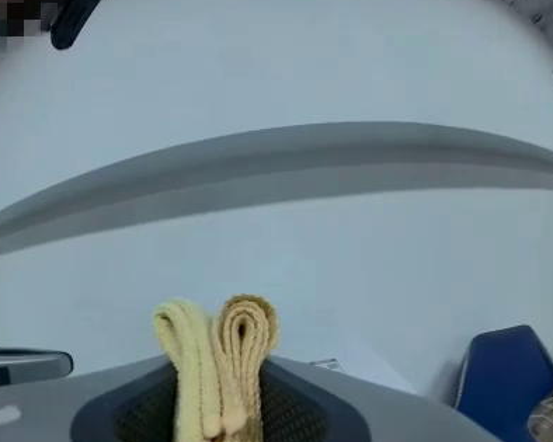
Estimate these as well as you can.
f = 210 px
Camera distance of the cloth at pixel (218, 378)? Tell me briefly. Somewhere near 3 in.
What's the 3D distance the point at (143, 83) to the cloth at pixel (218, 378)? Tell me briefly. Straight line: 30 in.
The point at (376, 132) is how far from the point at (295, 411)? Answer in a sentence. I get 28 in.
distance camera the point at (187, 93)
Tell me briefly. Depth: 21 in.
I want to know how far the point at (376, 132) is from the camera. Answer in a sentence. It's roughly 25 in from the lens.
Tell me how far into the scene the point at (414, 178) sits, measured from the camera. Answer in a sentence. I'd say 28 in.
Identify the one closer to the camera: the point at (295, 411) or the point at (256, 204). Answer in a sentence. That's the point at (295, 411).
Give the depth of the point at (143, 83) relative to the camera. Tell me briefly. Close to 21 in.
